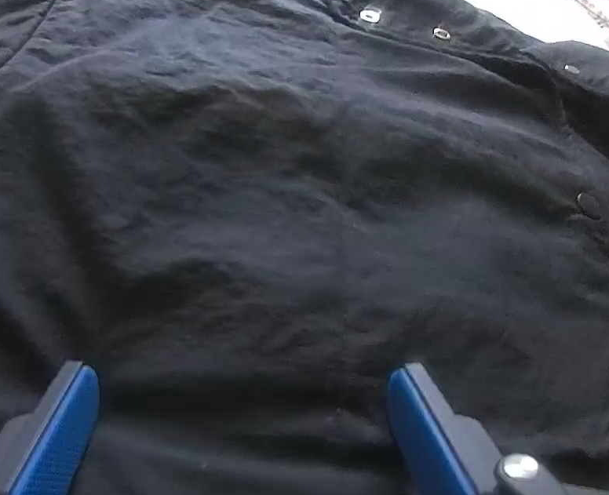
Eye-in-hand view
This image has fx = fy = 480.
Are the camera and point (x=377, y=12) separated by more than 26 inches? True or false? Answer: false
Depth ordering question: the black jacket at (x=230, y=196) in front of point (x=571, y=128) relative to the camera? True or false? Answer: true
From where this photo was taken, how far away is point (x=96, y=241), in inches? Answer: 4.7
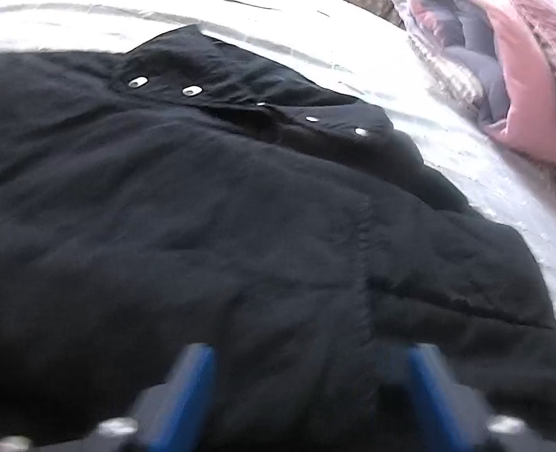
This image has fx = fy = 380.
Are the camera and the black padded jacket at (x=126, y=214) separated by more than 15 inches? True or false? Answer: false
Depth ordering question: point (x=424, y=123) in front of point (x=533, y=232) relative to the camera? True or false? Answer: false
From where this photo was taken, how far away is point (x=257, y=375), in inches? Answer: 6.2
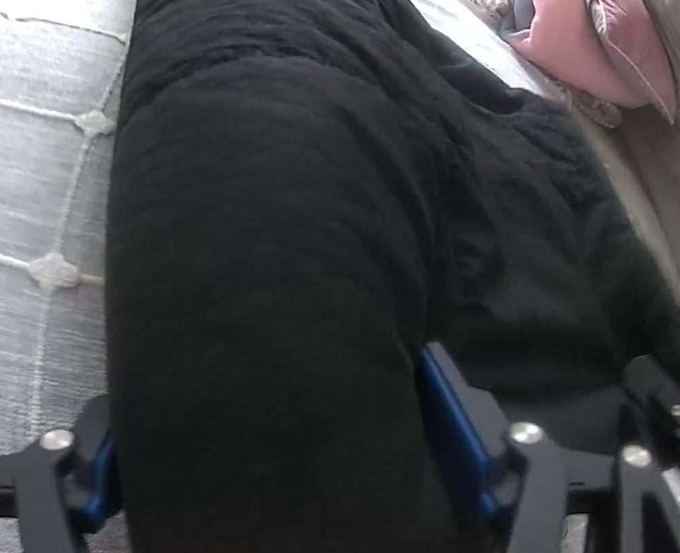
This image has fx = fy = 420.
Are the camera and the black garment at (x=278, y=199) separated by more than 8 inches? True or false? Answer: false
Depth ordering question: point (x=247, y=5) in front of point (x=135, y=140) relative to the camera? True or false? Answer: false
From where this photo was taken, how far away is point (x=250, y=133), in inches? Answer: 3.7
